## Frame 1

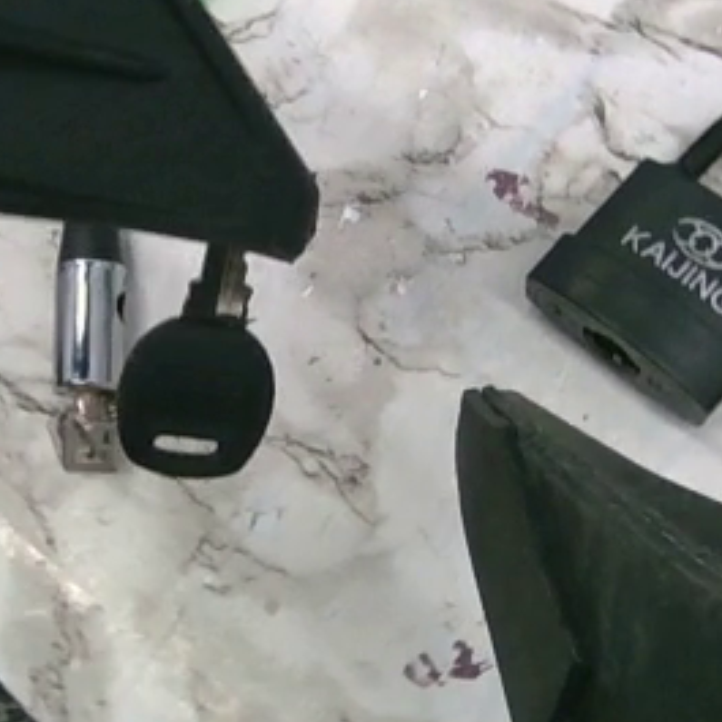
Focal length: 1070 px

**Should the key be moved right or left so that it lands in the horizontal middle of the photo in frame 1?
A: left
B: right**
B

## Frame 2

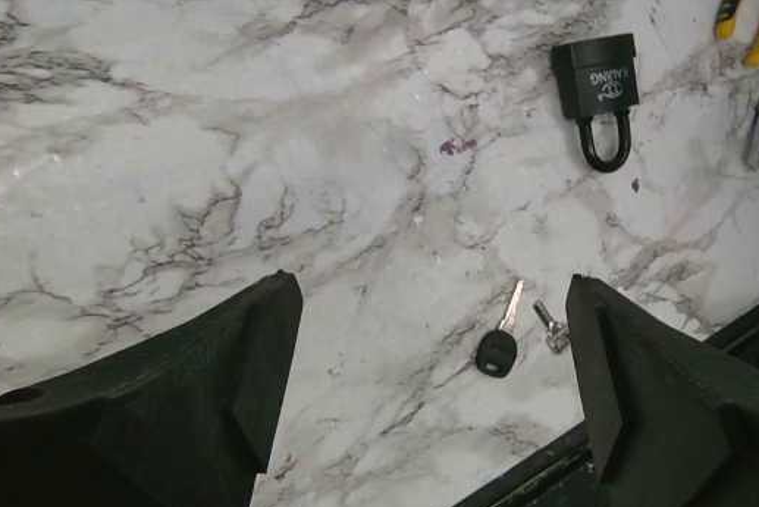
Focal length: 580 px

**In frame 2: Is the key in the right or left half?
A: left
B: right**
B

